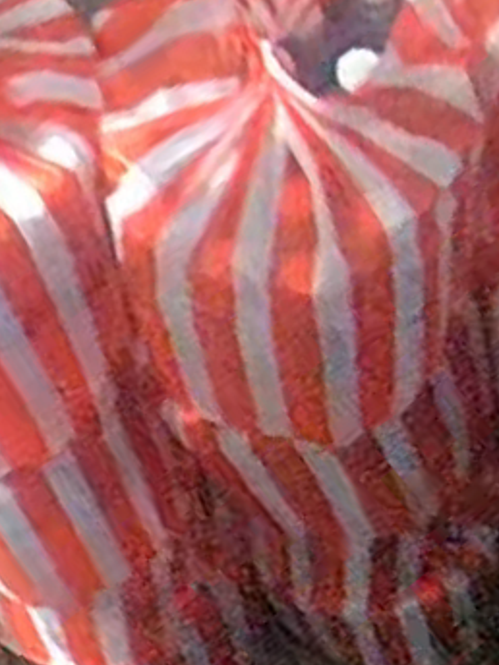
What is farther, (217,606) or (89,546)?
(217,606)

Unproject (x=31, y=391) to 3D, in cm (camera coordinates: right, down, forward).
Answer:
(-16.0, 4.4, 91.2)

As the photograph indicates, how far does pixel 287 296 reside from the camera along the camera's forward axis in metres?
0.812

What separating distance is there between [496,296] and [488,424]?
0.162 m

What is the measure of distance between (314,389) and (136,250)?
16.1cm

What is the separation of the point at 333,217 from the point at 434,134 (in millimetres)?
85

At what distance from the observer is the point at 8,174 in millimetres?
834

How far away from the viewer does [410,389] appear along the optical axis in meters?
0.969

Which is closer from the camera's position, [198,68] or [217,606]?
[198,68]

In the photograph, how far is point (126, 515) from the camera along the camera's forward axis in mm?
1056

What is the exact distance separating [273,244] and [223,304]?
63 millimetres

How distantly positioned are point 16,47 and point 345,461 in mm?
403

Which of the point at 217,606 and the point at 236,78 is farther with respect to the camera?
the point at 217,606

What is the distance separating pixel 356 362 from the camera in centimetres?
85.8

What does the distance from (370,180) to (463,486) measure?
0.461m

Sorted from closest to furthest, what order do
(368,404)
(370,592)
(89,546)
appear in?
(368,404) → (89,546) → (370,592)

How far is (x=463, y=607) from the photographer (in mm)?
1272

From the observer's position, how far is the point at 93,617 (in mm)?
1146

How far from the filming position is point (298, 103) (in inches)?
32.63

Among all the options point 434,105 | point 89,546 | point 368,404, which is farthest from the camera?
point 89,546

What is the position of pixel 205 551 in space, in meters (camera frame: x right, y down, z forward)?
(-0.047, 0.235, 1.305)

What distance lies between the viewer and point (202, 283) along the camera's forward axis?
2.756 ft

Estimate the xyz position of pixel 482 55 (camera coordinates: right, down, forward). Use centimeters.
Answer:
(16.2, -19.2, 86.7)
